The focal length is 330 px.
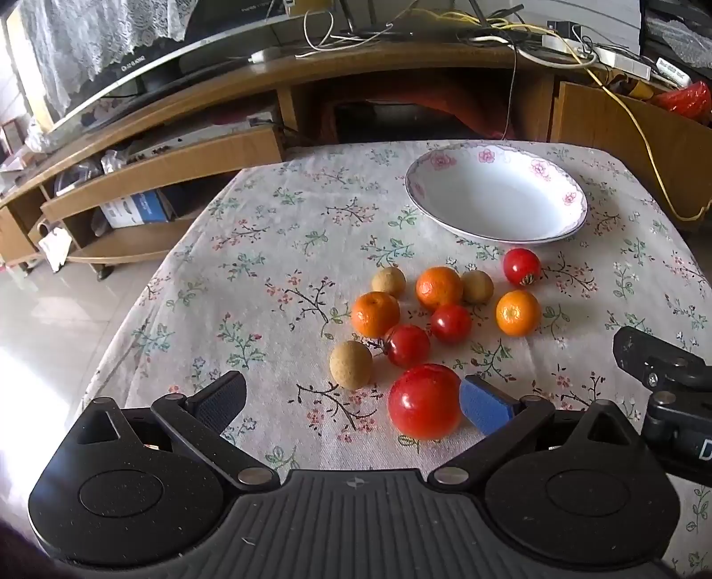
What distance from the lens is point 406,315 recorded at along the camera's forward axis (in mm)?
243

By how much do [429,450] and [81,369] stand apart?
2.838 feet

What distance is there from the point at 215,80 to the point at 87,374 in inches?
28.27

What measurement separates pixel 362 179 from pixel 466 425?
0.304 meters

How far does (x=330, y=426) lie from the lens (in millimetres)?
193

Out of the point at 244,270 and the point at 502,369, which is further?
the point at 244,270

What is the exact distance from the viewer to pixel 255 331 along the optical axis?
0.803 feet

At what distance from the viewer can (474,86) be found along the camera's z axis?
0.519 meters

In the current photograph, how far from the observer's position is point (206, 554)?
0.115ft

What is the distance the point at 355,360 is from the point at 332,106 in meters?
0.442

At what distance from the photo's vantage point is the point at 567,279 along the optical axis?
0.241 m

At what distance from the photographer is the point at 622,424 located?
66mm

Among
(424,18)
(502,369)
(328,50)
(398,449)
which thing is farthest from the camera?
(424,18)

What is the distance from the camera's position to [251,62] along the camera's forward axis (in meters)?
0.515

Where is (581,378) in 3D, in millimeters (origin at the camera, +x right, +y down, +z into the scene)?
(153, 53, 184)

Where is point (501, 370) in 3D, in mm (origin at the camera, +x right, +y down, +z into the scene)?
(96, 46, 202)

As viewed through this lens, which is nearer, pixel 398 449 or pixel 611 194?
pixel 398 449
